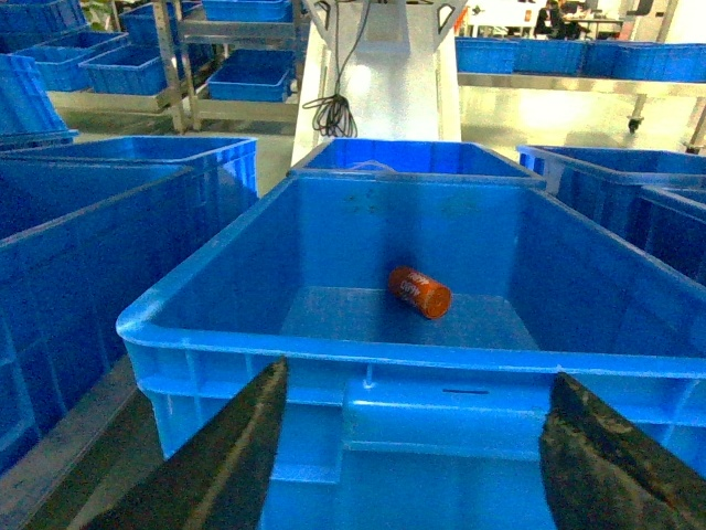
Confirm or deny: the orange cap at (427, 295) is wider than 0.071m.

No.

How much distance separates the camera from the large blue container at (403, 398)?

Roughly 18.6cm.

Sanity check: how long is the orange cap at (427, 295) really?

Roughly 9.1cm.

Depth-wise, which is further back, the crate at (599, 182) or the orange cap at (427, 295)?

The crate.

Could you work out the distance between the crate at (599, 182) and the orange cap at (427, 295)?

Roughly 33.0cm.

